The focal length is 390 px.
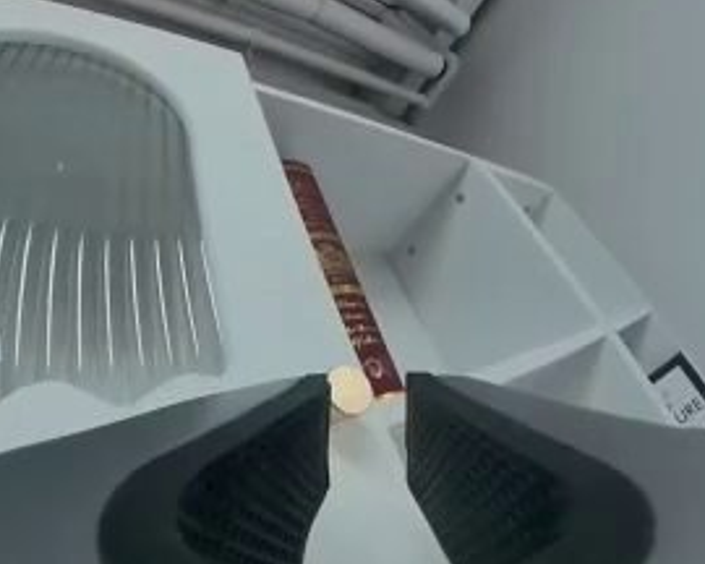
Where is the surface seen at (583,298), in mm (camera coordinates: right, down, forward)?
(285, 31, 456)

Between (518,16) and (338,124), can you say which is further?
(518,16)

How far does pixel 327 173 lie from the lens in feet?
1.526

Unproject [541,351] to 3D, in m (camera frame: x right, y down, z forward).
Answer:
(0.164, 0.066, 0.333)

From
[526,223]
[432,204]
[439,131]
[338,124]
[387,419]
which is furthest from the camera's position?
[439,131]

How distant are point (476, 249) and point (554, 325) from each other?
15.6 centimetres

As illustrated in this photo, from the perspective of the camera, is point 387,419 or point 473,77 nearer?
point 387,419

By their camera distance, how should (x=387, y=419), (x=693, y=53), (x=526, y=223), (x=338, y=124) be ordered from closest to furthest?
(x=387, y=419)
(x=338, y=124)
(x=526, y=223)
(x=693, y=53)

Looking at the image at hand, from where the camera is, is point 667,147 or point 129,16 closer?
point 129,16

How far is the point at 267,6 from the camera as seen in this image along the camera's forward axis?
75.3 centimetres

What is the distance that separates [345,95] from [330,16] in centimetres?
40.7

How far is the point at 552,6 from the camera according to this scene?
3.107ft

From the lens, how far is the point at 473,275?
57.3cm

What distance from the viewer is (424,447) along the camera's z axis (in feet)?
0.345

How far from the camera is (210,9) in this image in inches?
29.42

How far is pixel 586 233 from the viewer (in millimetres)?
700

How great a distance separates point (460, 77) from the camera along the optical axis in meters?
1.243

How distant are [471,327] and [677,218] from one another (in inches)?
26.74

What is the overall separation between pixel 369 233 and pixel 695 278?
2.653ft

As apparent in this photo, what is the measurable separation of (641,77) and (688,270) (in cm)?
51.6

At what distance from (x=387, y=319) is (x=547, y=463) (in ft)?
1.804

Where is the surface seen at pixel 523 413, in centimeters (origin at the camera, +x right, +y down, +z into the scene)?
(3.5, 2.9, 8.1)

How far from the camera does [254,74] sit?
3.144 ft
